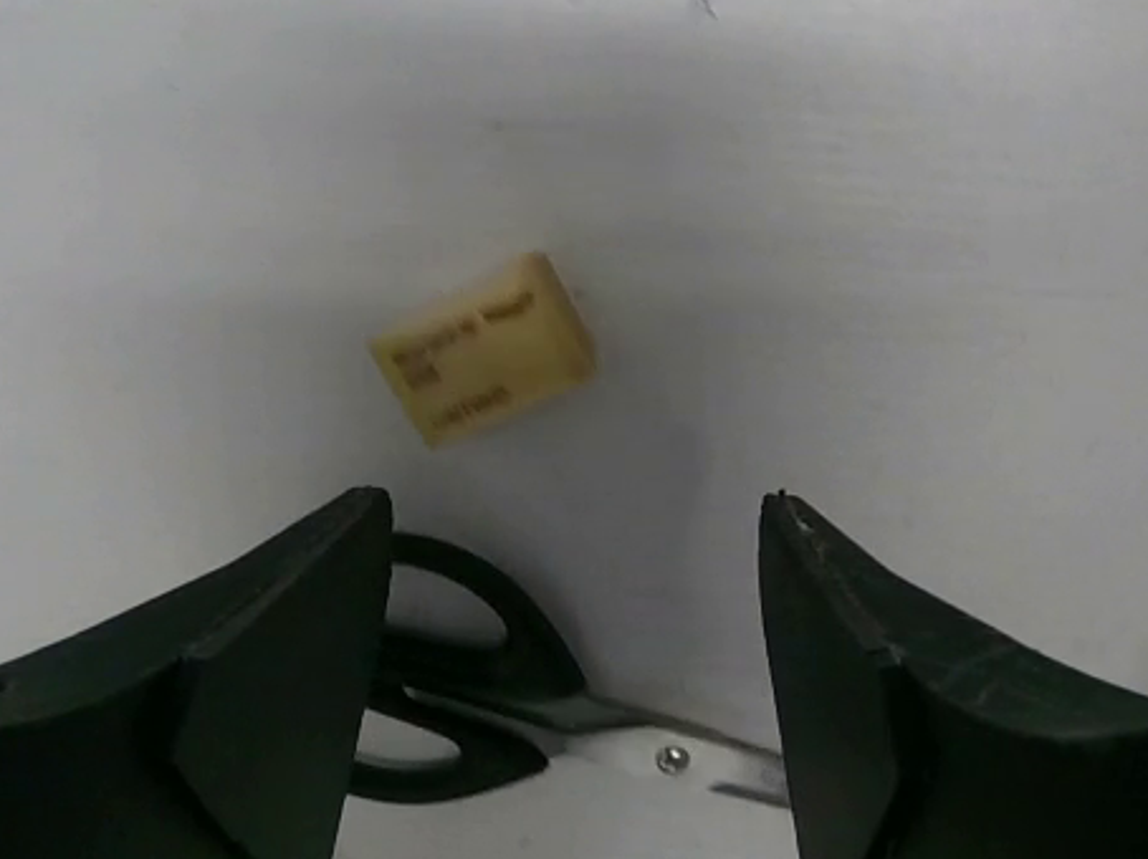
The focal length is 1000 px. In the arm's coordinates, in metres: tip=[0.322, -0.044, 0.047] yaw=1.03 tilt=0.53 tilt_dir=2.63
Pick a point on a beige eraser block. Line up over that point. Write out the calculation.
Beige eraser block: pixel (504, 344)
Where the gripper would land: (582, 423)
Gap right in the picture ≈ -0.012 m
Gap up in the picture ≈ 0.020 m
Picture right, in the arm's axes = (cos(yaw), sin(yaw)) = (cos(1.03), sin(1.03)) = (0.515, 0.857)
Picture up, in the arm's axes = (-sin(yaw), cos(yaw)) = (-0.857, 0.515)
Move = gap right × picture right + gap up × picture up = -0.012 × (0.515, 0.857) + 0.020 × (-0.857, 0.515) = (-0.023, 0.000) m
Goal = tip + move = (0.322, -0.044) + (-0.023, 0.000) = (0.299, -0.044) m
Length of the move = √((-0.023)² + 0.000²) = 0.023 m
Lined up before moving (within 0.02 m)? 0.023 ≥ 0.02, so no
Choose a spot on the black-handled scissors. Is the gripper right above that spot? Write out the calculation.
Black-handled scissors: pixel (514, 708)
Where the gripper would land: (582, 423)
Gap right in the picture ≈ -0.015 m
Gap up in the picture ≈ -0.063 m
Picture right, in the arm's axes = (cos(yaw), sin(yaw)) = (cos(1.03), sin(1.03)) = (0.515, 0.857)
Picture up, in the arm's axes = (-sin(yaw), cos(yaw)) = (-0.857, 0.515)
Move = gap right × picture right + gap up × picture up = -0.015 × (0.515, 0.857) + (-0.063) × (-0.857, 0.515) = (0.046, -0.045) m
Goal = tip + move = (0.322, -0.044) + (0.046, -0.045) = (0.368, -0.089) m
Length of the move = √(0.046² + (-0.045)²) = 0.064 m
Lined up (within 0.02 m)? 0.064 ≥ 0.02, so no
